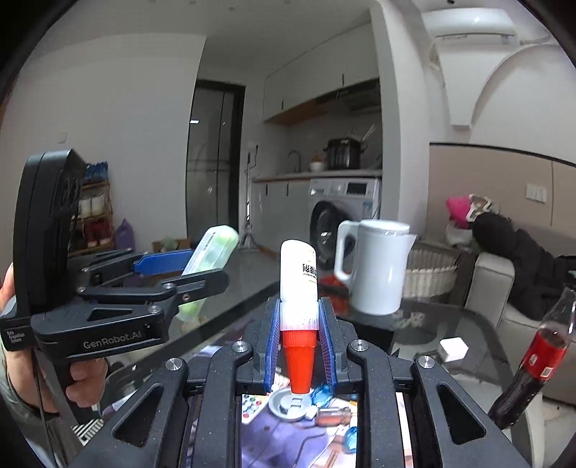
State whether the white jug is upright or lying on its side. Standing upright
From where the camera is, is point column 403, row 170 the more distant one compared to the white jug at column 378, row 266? Yep.
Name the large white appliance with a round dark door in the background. Washer
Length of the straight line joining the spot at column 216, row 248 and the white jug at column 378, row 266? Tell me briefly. My estimate is 43 cm.
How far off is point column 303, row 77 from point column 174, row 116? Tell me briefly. It comes to 136 cm.
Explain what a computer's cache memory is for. Cache memory keeps frequently used data close to the processor so it can be accessed faster.
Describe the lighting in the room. The room is brightly and fairly evenly lit.
